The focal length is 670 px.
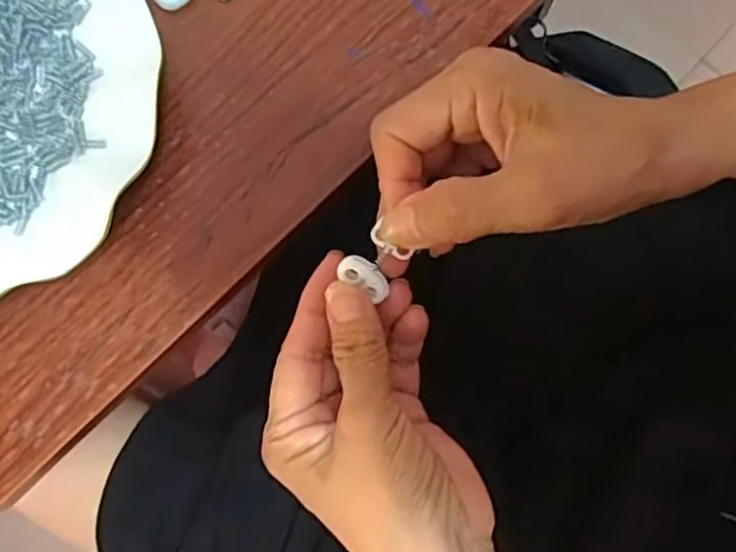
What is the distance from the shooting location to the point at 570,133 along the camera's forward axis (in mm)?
233

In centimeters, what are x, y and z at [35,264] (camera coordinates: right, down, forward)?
(-13.2, -0.4, 26.3)

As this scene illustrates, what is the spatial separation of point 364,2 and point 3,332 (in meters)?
0.22

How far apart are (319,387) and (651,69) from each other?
0.76 m

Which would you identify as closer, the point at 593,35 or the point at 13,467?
the point at 13,467

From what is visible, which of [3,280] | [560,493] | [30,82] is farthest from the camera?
[560,493]

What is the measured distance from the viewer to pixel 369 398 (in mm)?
245

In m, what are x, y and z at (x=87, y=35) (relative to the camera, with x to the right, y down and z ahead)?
(-0.123, -0.106, 0.293)

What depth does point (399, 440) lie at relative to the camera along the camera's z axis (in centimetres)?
23.9

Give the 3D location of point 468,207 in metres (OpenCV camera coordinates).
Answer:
(0.035, -0.024, 0.230)

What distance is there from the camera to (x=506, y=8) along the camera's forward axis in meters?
0.31

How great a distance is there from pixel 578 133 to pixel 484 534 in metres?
0.15

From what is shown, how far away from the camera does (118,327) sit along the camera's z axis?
0.922 feet

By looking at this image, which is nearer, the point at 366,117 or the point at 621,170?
the point at 621,170

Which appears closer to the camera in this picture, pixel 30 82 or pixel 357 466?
pixel 357 466

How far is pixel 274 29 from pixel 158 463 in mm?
249

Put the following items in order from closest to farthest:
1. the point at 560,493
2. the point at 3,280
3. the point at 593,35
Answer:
the point at 3,280
the point at 560,493
the point at 593,35

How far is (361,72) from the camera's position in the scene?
304mm

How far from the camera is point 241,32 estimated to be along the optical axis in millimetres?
308

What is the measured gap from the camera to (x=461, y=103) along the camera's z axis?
0.24 meters

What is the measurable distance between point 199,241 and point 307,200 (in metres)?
0.05

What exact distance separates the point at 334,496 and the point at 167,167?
158mm

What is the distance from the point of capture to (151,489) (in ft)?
1.25
